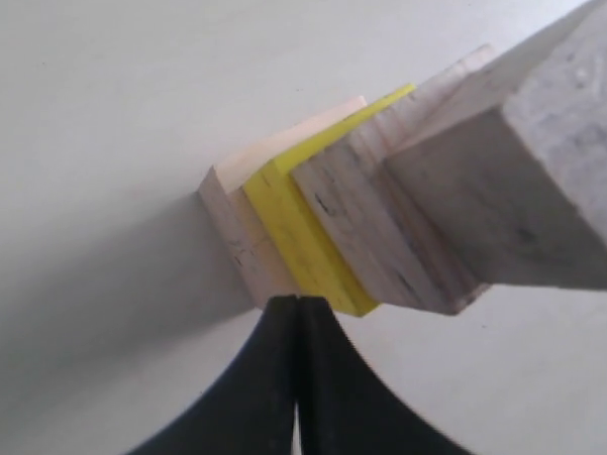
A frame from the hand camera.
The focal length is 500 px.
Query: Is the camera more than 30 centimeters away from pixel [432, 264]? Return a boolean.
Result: False
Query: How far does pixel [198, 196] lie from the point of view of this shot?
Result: Looks like 28.4 centimeters.
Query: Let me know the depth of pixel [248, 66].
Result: Roughly 29.7 centimeters.
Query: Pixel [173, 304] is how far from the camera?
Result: Its depth is about 27.7 centimeters.
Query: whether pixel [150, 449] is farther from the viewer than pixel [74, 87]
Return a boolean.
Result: False
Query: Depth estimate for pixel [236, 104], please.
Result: It's 29.4 centimeters away.
